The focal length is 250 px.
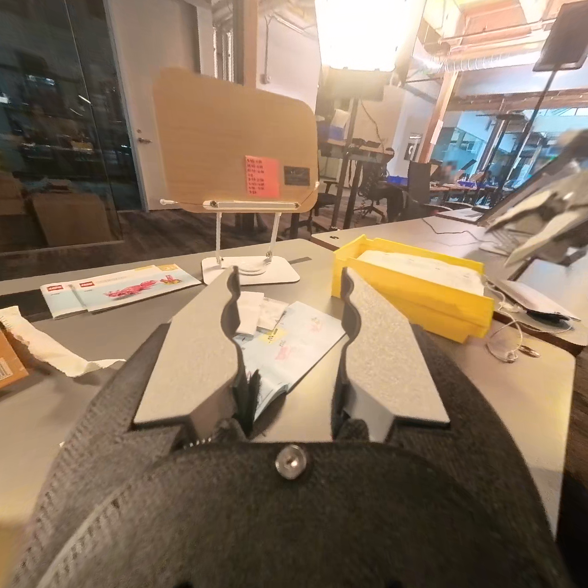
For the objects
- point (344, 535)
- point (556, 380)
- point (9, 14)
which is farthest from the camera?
point (9, 14)

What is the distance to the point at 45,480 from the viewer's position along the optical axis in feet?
0.659

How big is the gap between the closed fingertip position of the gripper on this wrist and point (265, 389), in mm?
187

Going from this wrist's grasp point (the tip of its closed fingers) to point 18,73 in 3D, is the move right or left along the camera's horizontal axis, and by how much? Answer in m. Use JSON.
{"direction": "left", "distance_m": 3.031}

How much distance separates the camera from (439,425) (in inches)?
2.39

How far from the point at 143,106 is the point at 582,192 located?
4260 millimetres

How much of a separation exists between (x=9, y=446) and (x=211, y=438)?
12.00 inches

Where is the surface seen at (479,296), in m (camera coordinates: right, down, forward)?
(0.297, 0.004, 0.395)

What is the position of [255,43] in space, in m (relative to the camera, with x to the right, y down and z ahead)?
(-0.373, -2.454, 2.415)

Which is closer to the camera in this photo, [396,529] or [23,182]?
[396,529]

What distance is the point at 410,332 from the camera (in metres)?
0.089

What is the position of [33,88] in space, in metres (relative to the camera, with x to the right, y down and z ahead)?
(-2.968, -2.334, 2.808)

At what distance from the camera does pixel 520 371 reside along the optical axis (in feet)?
1.325

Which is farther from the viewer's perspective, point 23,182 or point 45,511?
point 23,182

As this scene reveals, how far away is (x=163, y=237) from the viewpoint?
2.751 m

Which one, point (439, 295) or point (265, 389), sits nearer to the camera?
point (265, 389)

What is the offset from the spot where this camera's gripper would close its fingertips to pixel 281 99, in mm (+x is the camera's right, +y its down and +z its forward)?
(-27, -396, 371)

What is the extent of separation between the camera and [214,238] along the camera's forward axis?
2872 mm

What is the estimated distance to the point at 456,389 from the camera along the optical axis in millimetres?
69

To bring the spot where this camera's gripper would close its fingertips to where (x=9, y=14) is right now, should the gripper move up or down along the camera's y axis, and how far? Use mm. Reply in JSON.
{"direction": "up", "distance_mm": 2856}

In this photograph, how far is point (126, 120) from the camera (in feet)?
10.197

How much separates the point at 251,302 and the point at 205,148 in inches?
12.00

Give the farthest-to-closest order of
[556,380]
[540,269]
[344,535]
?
[540,269] > [556,380] > [344,535]

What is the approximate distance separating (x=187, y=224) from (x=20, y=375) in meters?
3.307

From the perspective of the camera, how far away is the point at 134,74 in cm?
296.6

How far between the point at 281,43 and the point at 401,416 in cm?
623.8

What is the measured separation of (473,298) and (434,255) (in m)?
0.220
